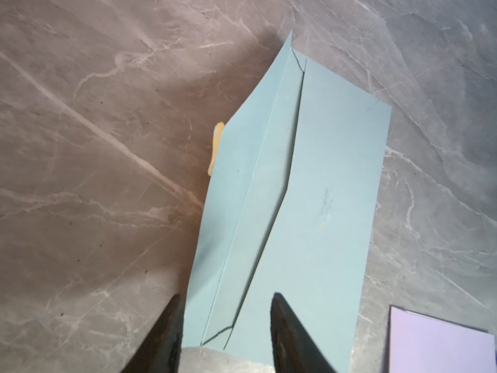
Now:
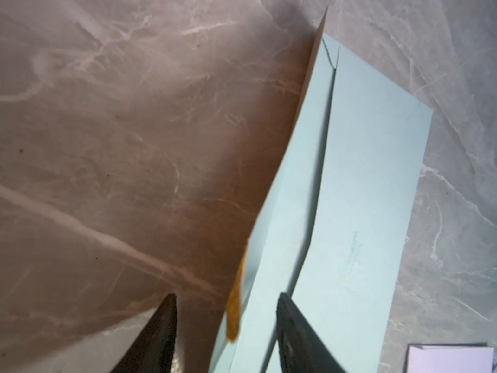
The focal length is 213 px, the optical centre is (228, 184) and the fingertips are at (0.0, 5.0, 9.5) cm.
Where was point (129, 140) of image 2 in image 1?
[162, 104]
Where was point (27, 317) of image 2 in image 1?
[88, 202]
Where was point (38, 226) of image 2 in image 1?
[103, 147]
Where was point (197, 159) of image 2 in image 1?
[204, 120]
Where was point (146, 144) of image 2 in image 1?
[172, 107]
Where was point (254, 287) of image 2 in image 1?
[240, 217]
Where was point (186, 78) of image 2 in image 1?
[200, 72]
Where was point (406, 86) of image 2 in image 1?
[365, 88]
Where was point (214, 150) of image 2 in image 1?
[216, 116]
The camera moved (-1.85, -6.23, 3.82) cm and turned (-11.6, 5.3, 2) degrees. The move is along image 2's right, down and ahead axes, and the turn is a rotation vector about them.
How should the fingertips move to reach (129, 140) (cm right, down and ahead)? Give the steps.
In image 1: (162, 104)
Lens distortion: small
Without the rotation = (162, 104) rotated by (11.6, -5.3, -2) degrees = (127, 49)
Shift in y = 49 - 140 = -91 px
Pixels from centre = 49 - 184 = -135 px
Depth = (focal length * move down - pixels from centre * move ahead) / shift = (213 * (-6.23) - (-135) * 3.82) / (-91) = (-1326.99 - (-515.7)) / (-91) = -811.29 / (-91) = 8.9 cm
Right of the camera ~ -4.2 cm
Down from the camera ~ -1.7 cm
From the fingertips = (right, down, depth) - fingertips = (-4.2, -1.7, 8.9) - (0.0, 5.0, 9.5) = (-4.2, -6.7, -0.6) cm
Between the fingers? no
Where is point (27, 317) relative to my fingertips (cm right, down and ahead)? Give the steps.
In image 1: (88, 202)
Lens distortion: small
Without the rotation = (88, 202) rotated by (11.6, -5.3, -2) degrees = (58, 164)
Shift in y = 164 - 317 = -153 px
Pixels from centre = 164 - 184 = -20 px
Depth = (focal length * move down - pixels from centre * move ahead) / shift = (213 * (-6.23) - (-20) * 3.82) / (-153) = (-1326.99 - (-76.4)) / (-153) = -1250.59 / (-153) = 8.2 cm
Right of the camera ~ -7.7 cm
Down from the camera ~ 4.8 cm
From the fingertips = (right, down, depth) - fingertips = (-7.7, 4.8, 8.2) - (0.0, 5.0, 9.5) = (-7.7, -0.2, -1.3) cm
Between the fingers? no
